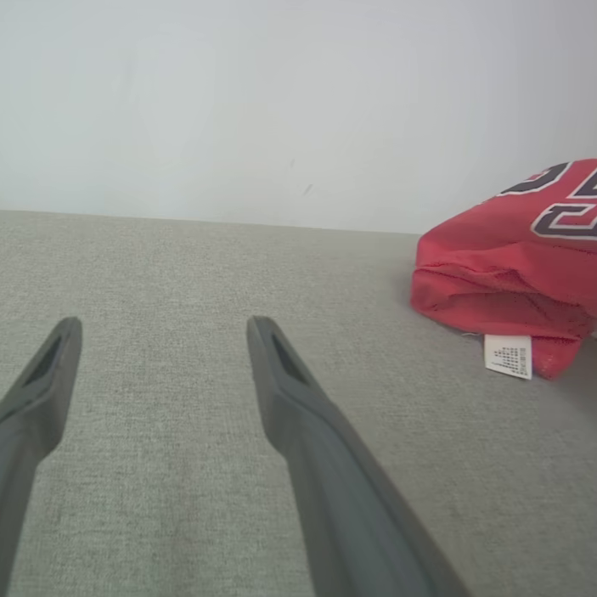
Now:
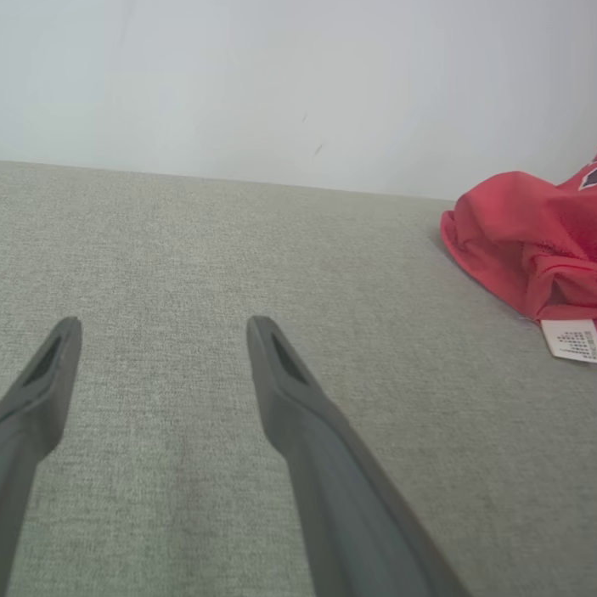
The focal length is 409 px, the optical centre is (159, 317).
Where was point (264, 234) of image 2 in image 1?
[254, 275]
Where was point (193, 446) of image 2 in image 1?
[192, 466]
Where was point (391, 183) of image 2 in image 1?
[377, 218]
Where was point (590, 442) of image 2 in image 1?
[550, 457]
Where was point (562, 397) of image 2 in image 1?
[525, 417]
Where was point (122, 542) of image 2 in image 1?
[133, 550]
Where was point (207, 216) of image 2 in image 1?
[202, 259]
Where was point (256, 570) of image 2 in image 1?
[248, 572]
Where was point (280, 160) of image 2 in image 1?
[271, 201]
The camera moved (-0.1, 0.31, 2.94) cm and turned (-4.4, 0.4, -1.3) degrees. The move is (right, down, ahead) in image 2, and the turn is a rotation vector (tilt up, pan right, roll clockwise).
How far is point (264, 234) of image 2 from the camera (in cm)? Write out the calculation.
Match in image 1: (254, 275)
Lens distortion: small
Without the rotation = (254, 275) rotated by (4.4, -0.4, 1.3) degrees = (253, 245)
Parallax in x = 253 − 264 = -11 px
Pixels from centre = 253 − 159 = 94 px
Depth = (focal length × move right − pixels from centre × move ahead) / parallax = (409 × (-0.1) − 94 × 2.94) / (-11) = (-40.9 − 276.36) / (-11) = -317.26 / (-11) = 28.8 cm
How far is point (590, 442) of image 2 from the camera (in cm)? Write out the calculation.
Match in image 1: (550, 457)
Lens distortion: too large to triangulate
Estimated depth ≈ 18.4 cm
